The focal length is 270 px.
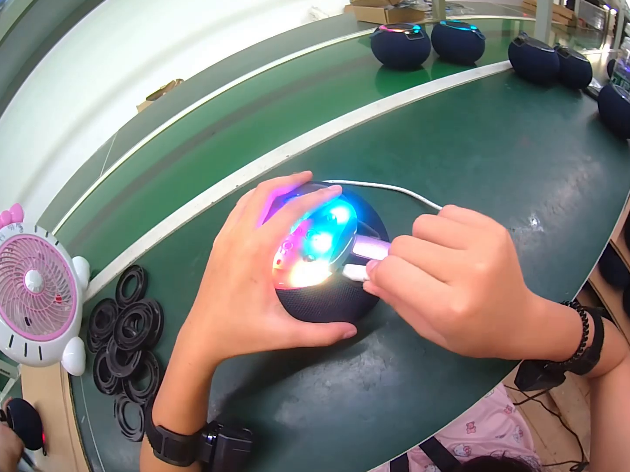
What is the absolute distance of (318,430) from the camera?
0.202 m

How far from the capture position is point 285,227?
0.177 metres

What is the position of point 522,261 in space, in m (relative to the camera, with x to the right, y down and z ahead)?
(0.229, 0.028, 0.232)

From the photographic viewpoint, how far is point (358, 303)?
0.618ft

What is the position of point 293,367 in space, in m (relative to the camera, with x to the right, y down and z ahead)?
(-0.023, 0.129, 0.241)

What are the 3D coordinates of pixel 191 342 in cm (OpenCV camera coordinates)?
(-8.6, 7.2, 16.0)

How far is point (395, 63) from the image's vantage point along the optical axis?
517 mm

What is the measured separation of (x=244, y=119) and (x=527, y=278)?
0.572m

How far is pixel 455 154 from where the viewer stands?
1.074 ft

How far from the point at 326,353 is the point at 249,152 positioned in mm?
415

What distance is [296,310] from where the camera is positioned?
178mm

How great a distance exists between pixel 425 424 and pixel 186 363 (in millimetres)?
205

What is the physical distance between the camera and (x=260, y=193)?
198 mm

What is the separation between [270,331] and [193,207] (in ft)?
1.018

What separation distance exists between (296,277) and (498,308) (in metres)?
0.129

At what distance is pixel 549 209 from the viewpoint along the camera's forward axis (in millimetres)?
248

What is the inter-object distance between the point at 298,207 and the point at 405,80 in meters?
0.549

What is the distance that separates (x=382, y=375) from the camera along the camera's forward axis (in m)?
0.218
